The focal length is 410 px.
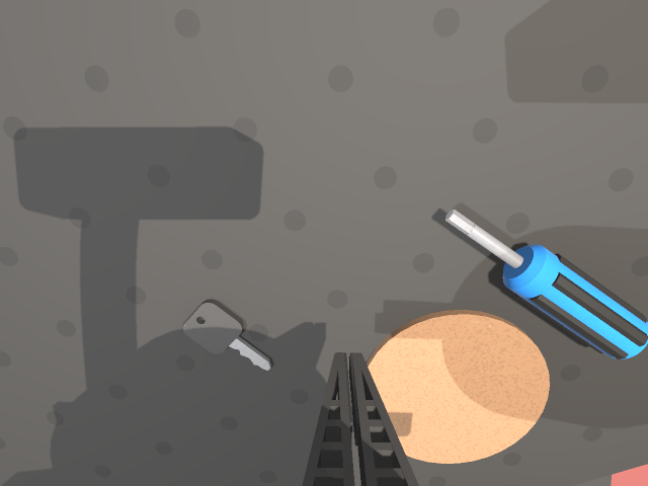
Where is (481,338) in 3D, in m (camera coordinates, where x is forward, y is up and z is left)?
(0.184, -0.043, -0.070)

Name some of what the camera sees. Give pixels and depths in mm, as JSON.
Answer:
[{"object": "coaster", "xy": [460, 385], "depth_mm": 193}, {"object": "key", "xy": [221, 332], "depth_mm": 188}, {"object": "screwdriver", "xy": [565, 295], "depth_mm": 155}]

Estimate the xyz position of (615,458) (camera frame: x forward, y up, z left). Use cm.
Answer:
(21.1, -11.0, -14.9)

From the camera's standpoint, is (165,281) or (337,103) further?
(165,281)

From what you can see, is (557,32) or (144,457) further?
(144,457)

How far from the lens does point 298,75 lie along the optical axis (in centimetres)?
15.2

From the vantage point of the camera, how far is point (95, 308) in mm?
190

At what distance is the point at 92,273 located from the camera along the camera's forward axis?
0.184m

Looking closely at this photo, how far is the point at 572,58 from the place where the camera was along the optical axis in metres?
0.146

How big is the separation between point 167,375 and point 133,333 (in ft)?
0.089

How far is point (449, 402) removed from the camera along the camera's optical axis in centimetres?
19.7

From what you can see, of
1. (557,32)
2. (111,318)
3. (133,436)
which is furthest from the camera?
(133,436)

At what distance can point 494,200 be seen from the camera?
16.6 centimetres

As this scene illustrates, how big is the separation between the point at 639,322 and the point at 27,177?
25.4 centimetres

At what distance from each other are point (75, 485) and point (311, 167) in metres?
0.225

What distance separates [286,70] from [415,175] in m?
0.063

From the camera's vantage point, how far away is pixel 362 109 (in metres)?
0.155

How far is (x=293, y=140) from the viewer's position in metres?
0.160
